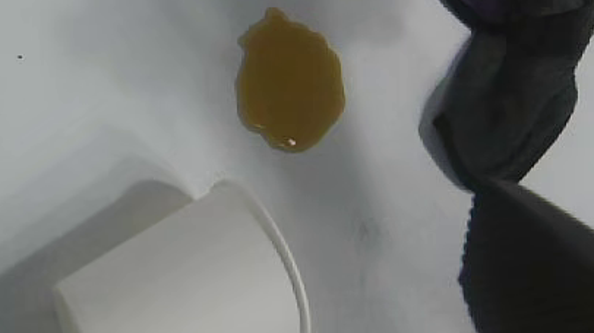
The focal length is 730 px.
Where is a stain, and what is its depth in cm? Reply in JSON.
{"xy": [291, 83], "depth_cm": 36.8}
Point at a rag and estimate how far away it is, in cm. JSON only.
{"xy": [512, 66], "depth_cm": 41.3}
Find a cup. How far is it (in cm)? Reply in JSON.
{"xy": [180, 298], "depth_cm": 27.4}
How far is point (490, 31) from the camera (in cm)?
42.4
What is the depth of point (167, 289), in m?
0.279
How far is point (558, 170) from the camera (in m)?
0.445
